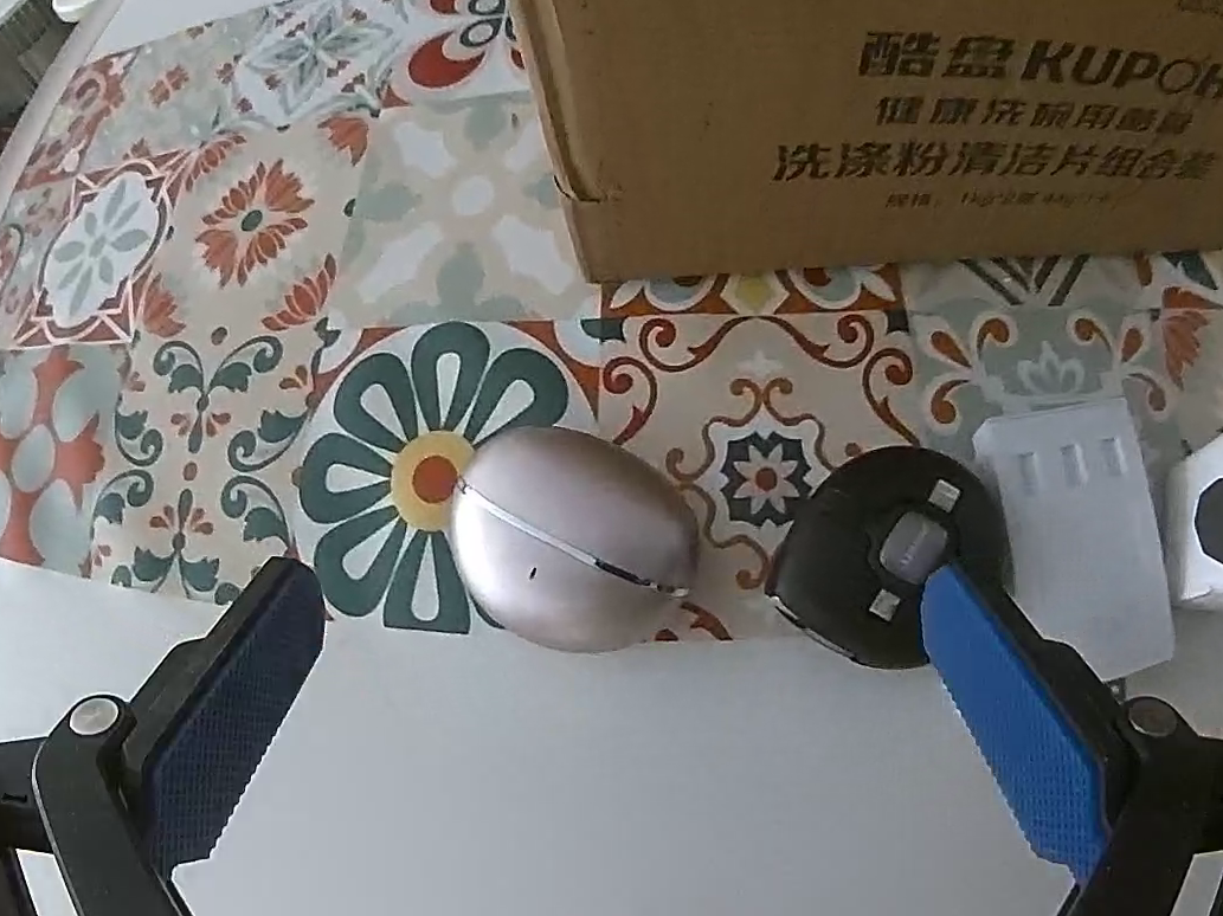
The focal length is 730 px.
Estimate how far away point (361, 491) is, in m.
0.20
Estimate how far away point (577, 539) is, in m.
0.16
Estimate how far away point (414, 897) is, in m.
0.15
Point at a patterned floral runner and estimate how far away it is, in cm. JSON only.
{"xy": [278, 271], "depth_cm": 23.7}
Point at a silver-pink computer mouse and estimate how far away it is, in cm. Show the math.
Position in the image: (568, 537)
Opposite edges: (454, 502), (690, 581)
Size in pixels = √((690 − 454)² + (581 − 502)²) = 249 px
Real size ≈ 5.9 cm
Depth = focal length × real size / size in pixels = 730 × 5.9 / 249 = 17.3 cm
